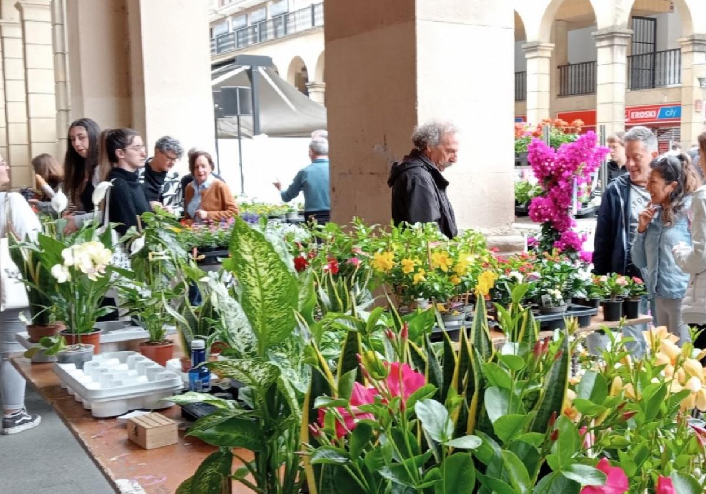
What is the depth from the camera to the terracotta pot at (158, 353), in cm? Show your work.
Edge pixels: (139, 350), (174, 350)
True size across the line of sight ≈ 11.4 cm
Apparent size = 174 − 139 = 35 px
Focal length ≈ 790 px
Distance from the camera = focal length × true size / apparent size = 790 × 11.4 / 35 = 257.3 cm
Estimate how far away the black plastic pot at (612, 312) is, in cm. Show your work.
Edge pixels: (601, 304), (622, 304)
True size across the line of sight ≈ 8.8 cm
Apparent size = 622 − 601 = 21 px
Distance from the camera = focal length × true size / apparent size = 790 × 8.8 / 21 = 331.0 cm
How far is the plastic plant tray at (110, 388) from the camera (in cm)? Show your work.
Edge pixels: (62, 384), (179, 366)
True size across the line of sight ≈ 32.5 cm
Apparent size = √((179 − 62)² + (384 − 366)²) = 118 px
Distance from the camera = focal length × true size / apparent size = 790 × 32.5 / 118 = 217.6 cm
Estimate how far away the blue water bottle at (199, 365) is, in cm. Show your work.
Edge pixels: (199, 339), (199, 392)
True size across the line of sight ≈ 14.5 cm
Apparent size = 392 − 339 = 53 px
Distance from the camera = focal length × true size / apparent size = 790 × 14.5 / 53 = 216.1 cm
